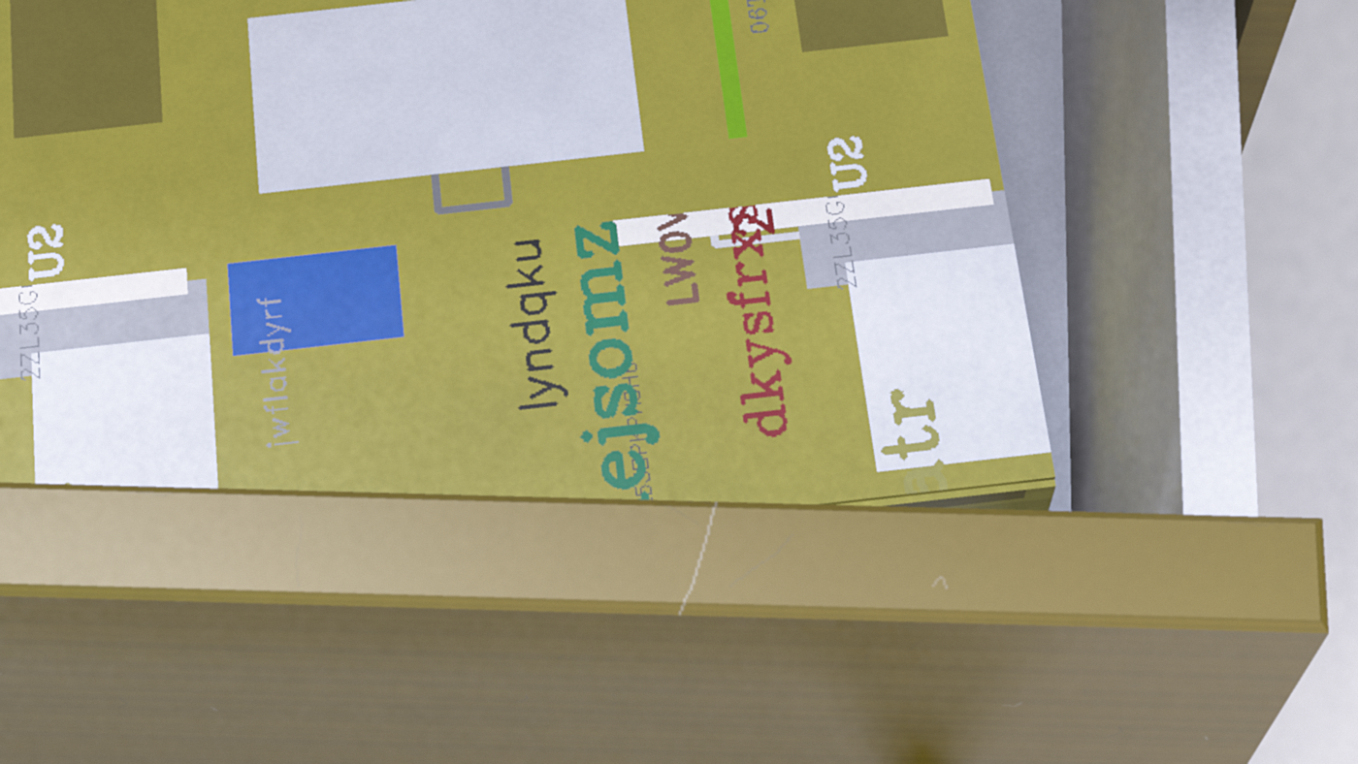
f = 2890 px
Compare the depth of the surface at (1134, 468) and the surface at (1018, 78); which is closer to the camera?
surface at (1134, 468)
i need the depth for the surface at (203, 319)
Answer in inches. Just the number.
16.5
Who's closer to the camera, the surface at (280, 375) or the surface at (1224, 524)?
surface at (1224, 524)
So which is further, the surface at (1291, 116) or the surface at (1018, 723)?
surface at (1291, 116)
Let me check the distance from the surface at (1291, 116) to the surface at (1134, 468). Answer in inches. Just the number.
4.9
